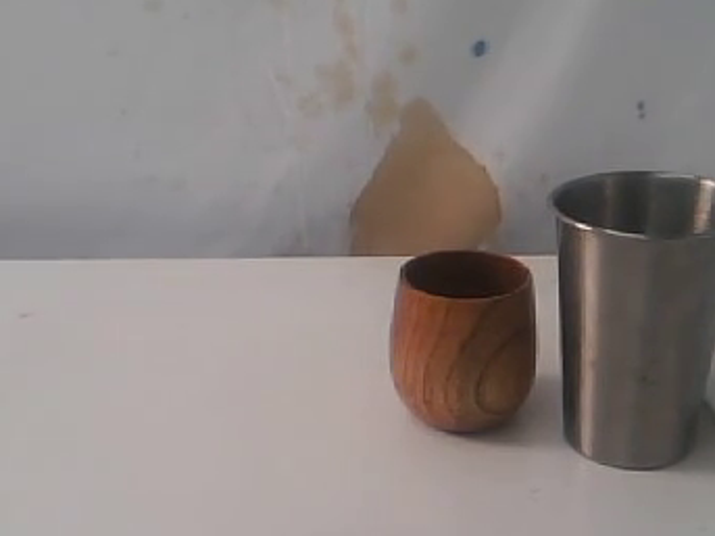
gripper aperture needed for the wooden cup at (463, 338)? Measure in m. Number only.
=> 0.069
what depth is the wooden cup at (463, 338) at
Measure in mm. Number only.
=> 473
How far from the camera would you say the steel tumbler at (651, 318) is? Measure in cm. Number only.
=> 43.2
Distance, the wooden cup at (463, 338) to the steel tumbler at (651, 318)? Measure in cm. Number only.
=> 8.4
